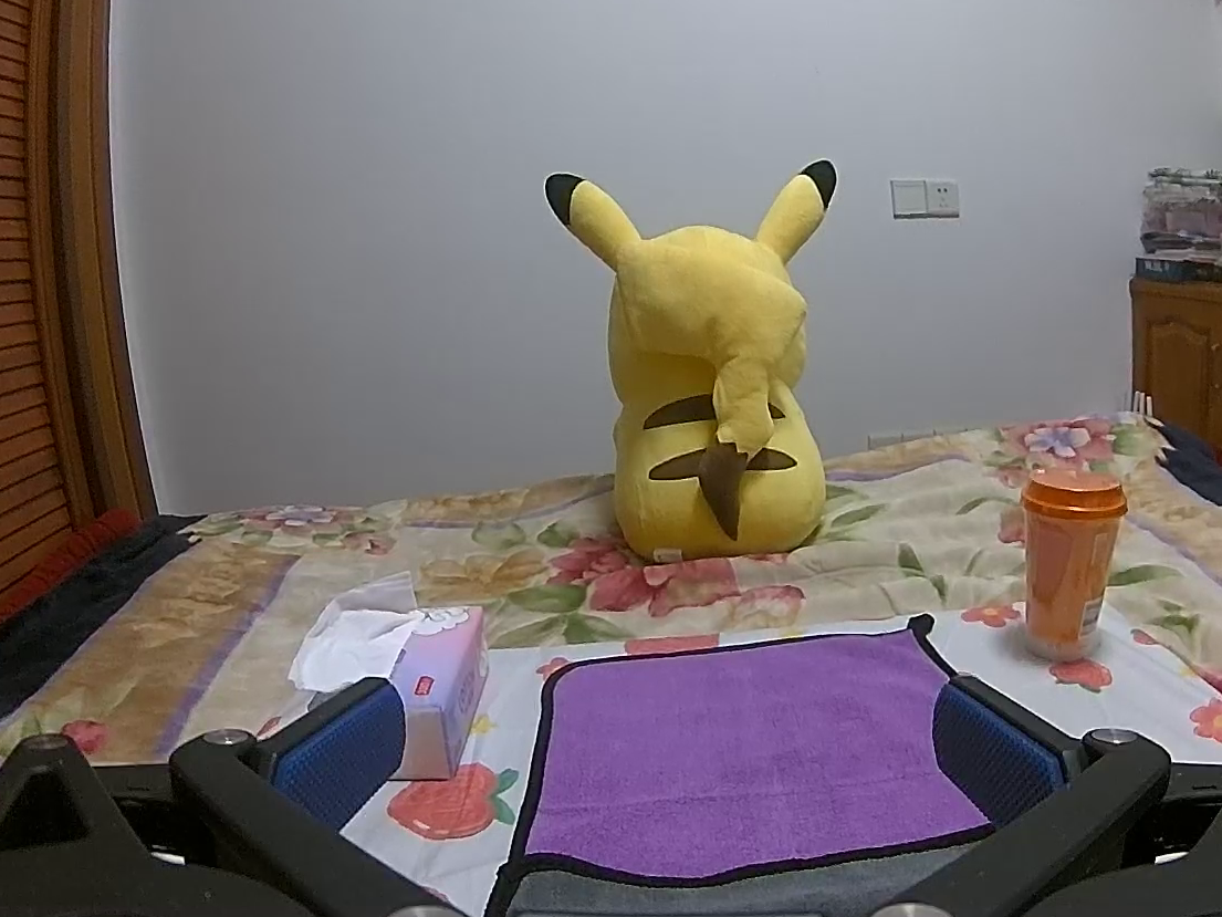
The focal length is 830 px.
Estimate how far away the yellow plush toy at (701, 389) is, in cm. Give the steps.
Actual span ≈ 35.8 cm
Endpoints: (693, 226), (711, 555)
Span in the image = √((711 − 693)² + (555 − 226)²) = 329 px
Distance = focal length × actual span / span in the image = 830 × 35.8 / 329 = 90.3 cm
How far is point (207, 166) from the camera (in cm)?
163.9
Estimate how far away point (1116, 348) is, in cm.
194.5
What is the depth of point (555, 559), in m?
0.937
